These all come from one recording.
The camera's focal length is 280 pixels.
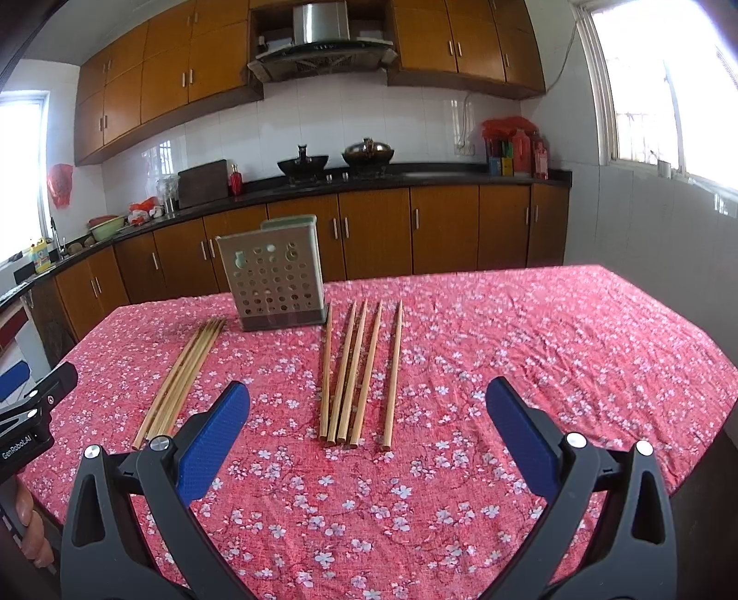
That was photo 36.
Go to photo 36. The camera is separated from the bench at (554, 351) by 29.4 cm.
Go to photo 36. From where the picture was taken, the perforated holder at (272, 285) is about 36.9 cm away.
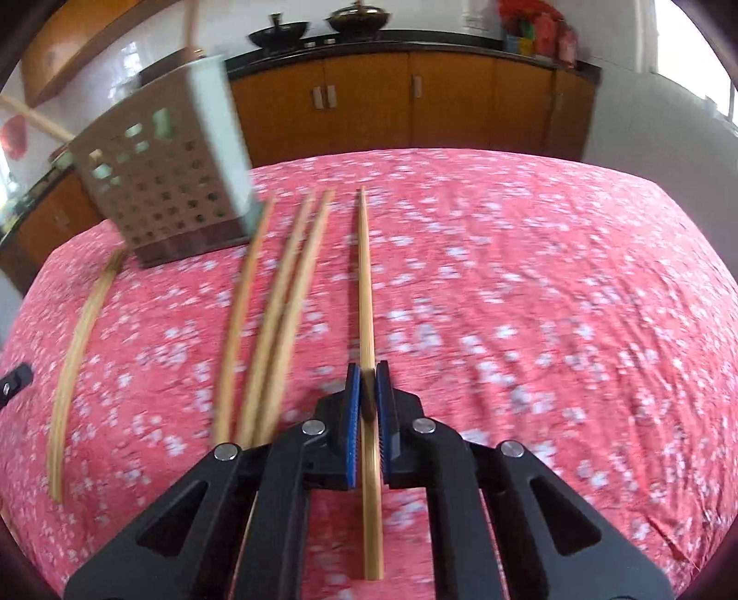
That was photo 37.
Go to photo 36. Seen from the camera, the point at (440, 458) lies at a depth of 19.6 cm.
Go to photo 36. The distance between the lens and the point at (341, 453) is 20.9 cm.
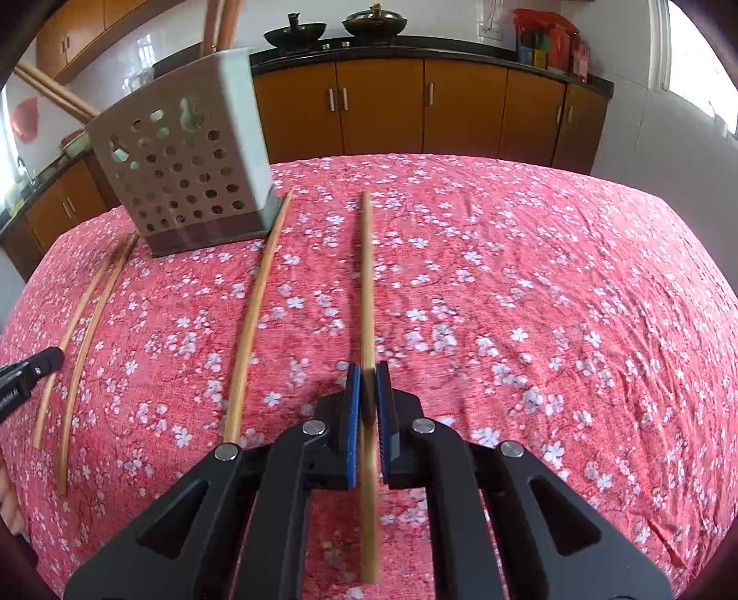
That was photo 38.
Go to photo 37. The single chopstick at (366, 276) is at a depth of 16.8 cm.
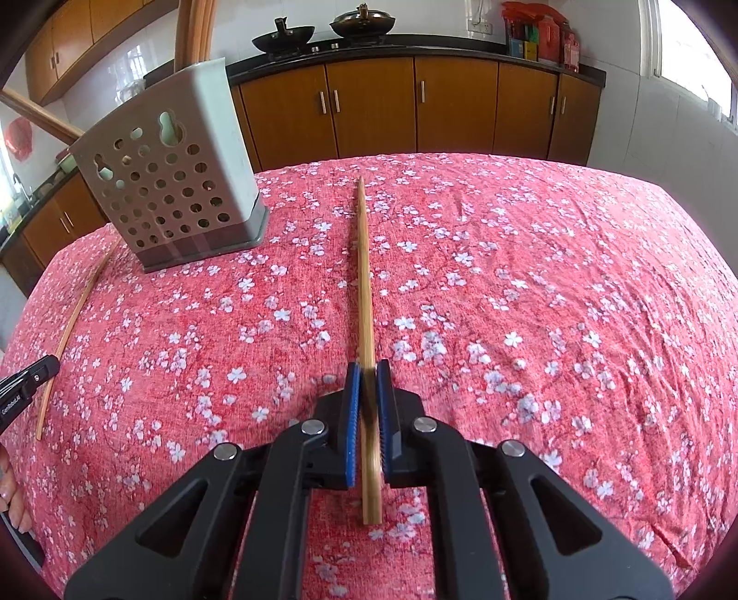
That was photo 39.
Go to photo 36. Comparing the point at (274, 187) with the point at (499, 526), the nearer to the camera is the point at (499, 526).
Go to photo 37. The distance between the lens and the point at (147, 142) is 12.2 cm.
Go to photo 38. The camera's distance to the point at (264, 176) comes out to 19.8 cm.
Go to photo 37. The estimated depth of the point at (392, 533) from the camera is 8.6 cm.
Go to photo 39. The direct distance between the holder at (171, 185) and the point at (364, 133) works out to 122.8 cm.
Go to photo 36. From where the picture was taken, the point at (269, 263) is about 35.4 cm away.
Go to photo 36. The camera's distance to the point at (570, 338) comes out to 31.3 cm.
